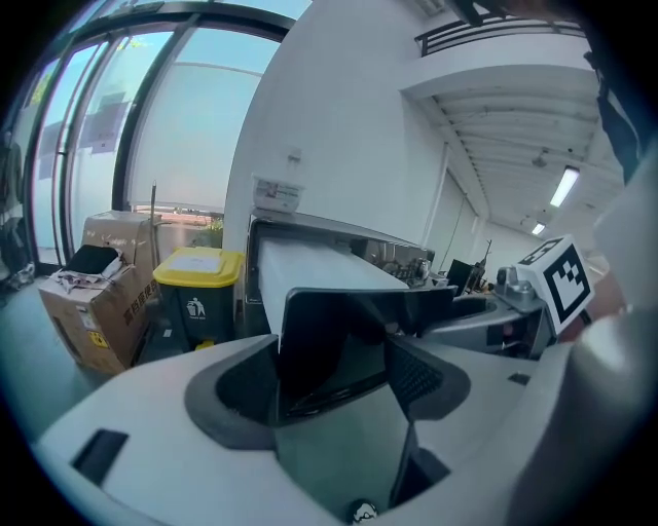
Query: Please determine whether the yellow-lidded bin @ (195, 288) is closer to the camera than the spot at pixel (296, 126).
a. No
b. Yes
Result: b
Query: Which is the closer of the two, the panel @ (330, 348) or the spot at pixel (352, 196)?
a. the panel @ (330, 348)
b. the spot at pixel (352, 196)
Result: a
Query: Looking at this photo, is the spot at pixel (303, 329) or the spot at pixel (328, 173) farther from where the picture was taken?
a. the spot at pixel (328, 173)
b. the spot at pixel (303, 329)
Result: a
